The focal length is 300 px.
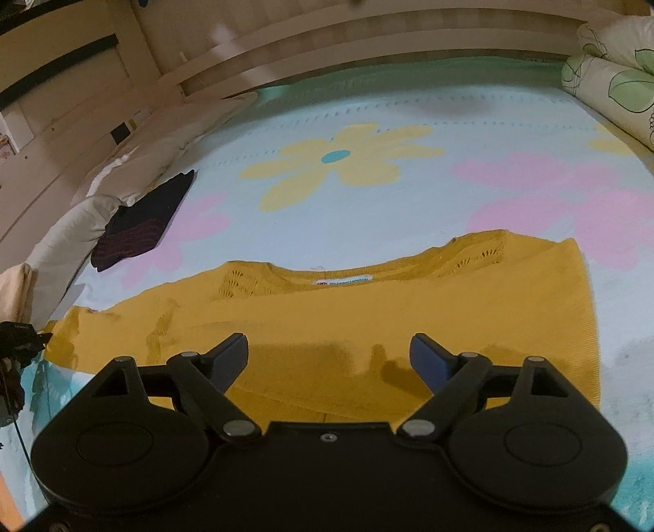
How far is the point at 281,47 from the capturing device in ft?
2.742

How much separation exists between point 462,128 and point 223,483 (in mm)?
526

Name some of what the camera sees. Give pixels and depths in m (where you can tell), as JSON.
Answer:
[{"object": "rolled quilt", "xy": [613, 78]}, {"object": "folded dark garment", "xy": [139, 221], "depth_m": 0.512}]

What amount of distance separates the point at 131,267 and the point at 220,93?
85.2cm

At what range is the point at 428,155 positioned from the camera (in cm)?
39.4

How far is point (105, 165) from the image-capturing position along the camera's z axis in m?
0.735

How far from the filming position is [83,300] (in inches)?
16.51

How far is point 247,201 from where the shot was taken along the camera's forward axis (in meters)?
0.447

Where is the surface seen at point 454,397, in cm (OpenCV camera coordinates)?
(3.1, 3.2, 6.8)

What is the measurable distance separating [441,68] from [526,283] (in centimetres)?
77.7

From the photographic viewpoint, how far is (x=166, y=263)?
0.401 m

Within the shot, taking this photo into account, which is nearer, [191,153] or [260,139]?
[260,139]

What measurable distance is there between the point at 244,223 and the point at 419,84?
55.9 cm

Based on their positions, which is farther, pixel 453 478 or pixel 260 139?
pixel 260 139

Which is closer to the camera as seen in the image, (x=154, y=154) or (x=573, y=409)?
(x=573, y=409)

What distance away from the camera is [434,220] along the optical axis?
304mm

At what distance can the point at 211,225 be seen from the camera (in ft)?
1.422

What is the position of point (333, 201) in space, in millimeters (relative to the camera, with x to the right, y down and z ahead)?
(1, -88, 381)
